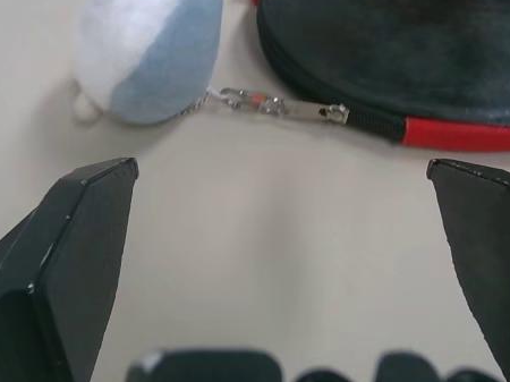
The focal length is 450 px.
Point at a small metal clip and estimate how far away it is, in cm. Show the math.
Location: (249, 101)
Edge pixels: (223, 97), (347, 116)
Span in pixels = sqrt((347 - 223)^2 + (116 - 97)^2) = 125 px
True span: about 6.3 cm
Depth = focal length * true span / span in pixels = 450 * 6.3 / 125 = 22.7 cm
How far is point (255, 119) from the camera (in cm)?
22.1
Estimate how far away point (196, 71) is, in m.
0.201
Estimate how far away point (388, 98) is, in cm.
20.5
